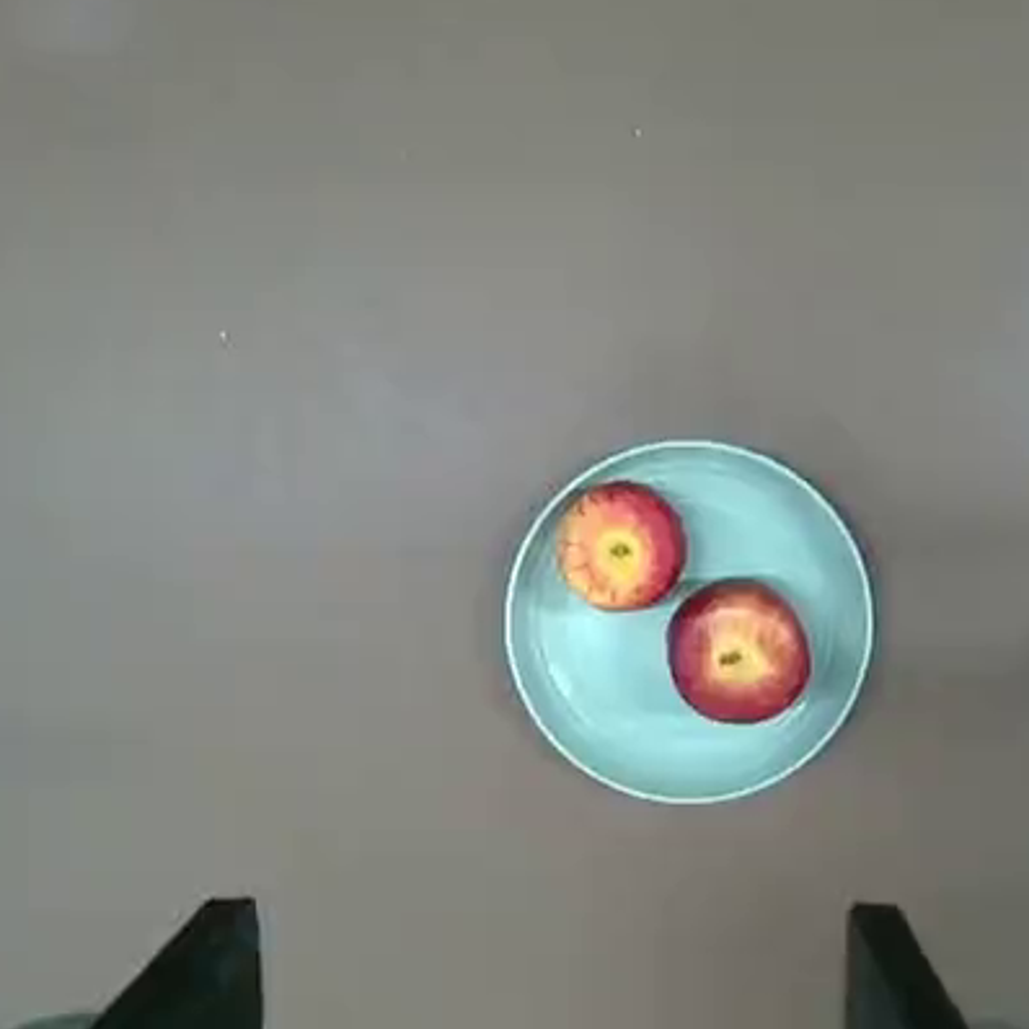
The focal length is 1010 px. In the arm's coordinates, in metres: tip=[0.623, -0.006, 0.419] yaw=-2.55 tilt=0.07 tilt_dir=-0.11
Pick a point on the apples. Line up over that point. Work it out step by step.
Apples: at (619, 546)
Going straight down, the gripper lands at: (647, 622)
Offset right in the picture: about -0.013 m
Offset up in the picture: about 0.044 m
Picture right, in the arm's axes = (cos(yaw), sin(yaw)) = (cos(-2.55), sin(-2.55)) = (-0.830, -0.558)
Picture up, in the arm's axes = (-sin(yaw), cos(yaw)) = (0.558, -0.830)
Move = offset right * picture right + offset up * picture up = -0.013 * (-0.830, -0.558) + 0.044 * (0.558, -0.830) = (0.035, -0.029) m
New position = tip + move = (0.623, -0.006) + (0.035, -0.029) = (0.658, -0.035) m
Length of the move = sqrt(0.035^2 + (-0.029)^2) = 0.045 m
Lined up before moving (within 0.02 m)? 0.045 >= 0.02, so no
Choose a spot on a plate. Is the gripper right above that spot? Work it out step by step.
Plate: at (776, 523)
Going straight down, the gripper lands at: (647, 622)
Offset right in the picture: about 0.071 m
Offset up in the picture: about 0.055 m
Picture right, in the arm's axes = (cos(yaw), sin(yaw)) = (cos(-2.55), sin(-2.55)) = (-0.830, -0.558)
Picture up, in the arm's axes = (-sin(yaw), cos(yaw)) = (0.558, -0.830)
Move = offset right * picture right + offset up * picture up = 0.071 * (-0.830, -0.558) + 0.055 * (0.558, -0.830) = (-0.028, -0.085) m
New position = tip + move = (0.623, -0.006) + (-0.028, -0.085) = (0.595, -0.091) m
Length of the move = sqrt((-0.028)^2 + (-0.085)^2) = 0.089 m
Lined up (within 0.02 m)? 0.089 >= 0.02, so no
